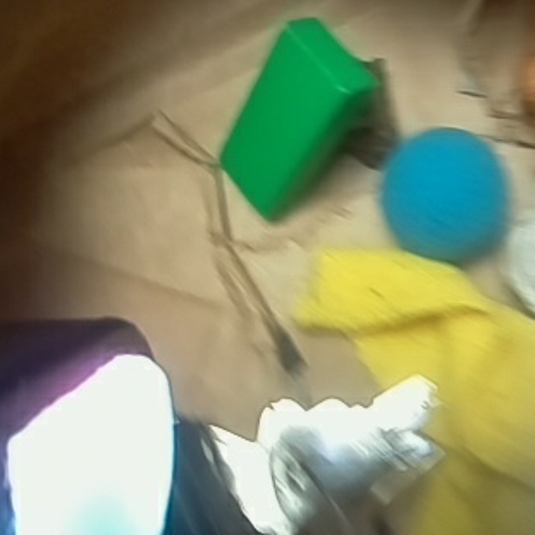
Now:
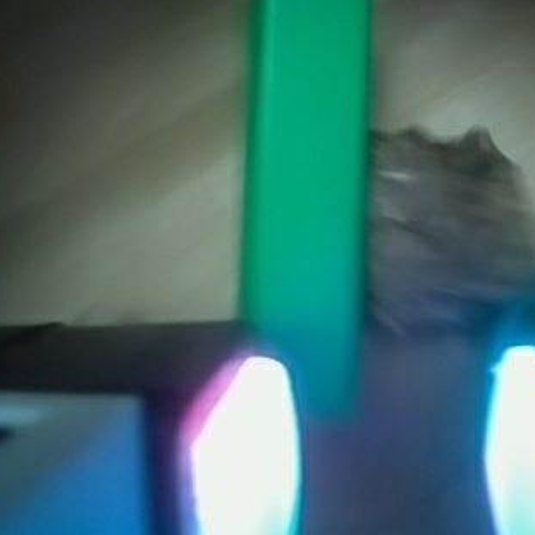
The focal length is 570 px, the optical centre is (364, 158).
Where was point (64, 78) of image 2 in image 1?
[152, 1]
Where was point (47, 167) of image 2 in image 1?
[139, 45]
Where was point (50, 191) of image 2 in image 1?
[139, 58]
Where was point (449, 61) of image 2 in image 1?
[343, 6]
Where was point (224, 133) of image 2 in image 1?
[227, 35]
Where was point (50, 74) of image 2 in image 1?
out of view
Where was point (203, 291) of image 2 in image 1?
[211, 112]
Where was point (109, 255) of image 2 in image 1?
[165, 92]
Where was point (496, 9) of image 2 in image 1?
out of view
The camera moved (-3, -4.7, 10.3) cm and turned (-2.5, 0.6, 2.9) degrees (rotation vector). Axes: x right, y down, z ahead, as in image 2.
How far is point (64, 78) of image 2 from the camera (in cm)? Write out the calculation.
Match in image 1: (152, 1)
Lens distortion: too large to triangulate
Estimated depth ≈ 9.6 cm
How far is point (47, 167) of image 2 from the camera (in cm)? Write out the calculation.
Match in image 1: (139, 45)
Lens distortion: too large to triangulate
Estimated depth ≈ 10.0 cm
